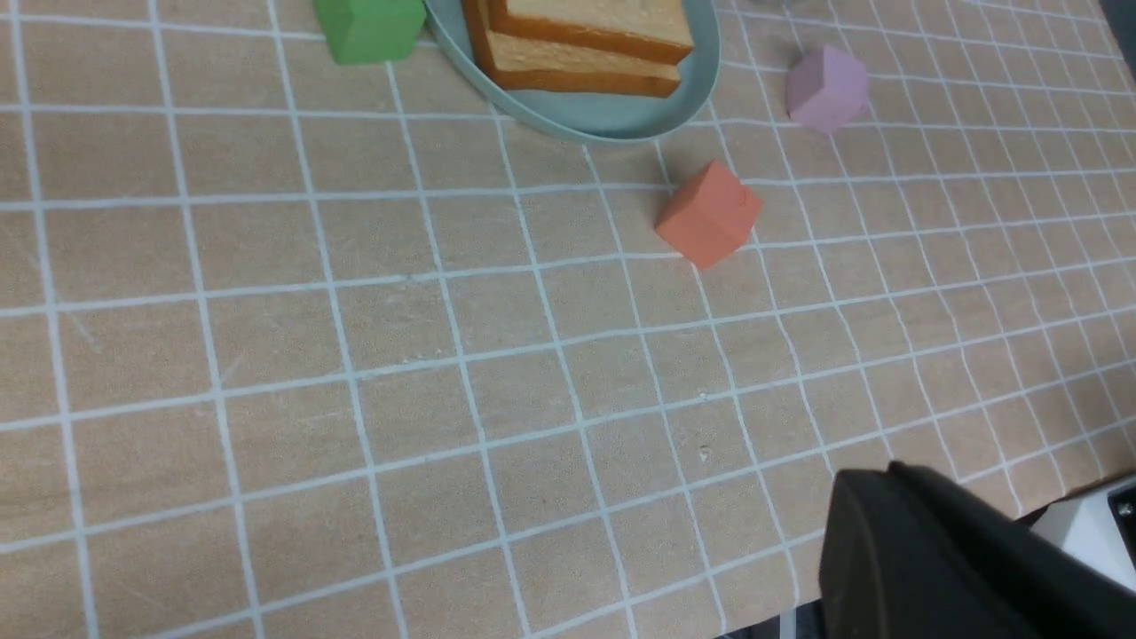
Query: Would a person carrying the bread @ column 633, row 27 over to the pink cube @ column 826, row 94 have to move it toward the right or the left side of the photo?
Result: right
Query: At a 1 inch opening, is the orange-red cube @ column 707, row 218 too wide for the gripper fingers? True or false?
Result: true
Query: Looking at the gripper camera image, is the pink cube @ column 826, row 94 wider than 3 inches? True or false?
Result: false
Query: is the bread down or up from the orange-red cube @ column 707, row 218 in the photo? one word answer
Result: up
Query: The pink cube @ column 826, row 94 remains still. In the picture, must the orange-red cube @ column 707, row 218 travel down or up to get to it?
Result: up
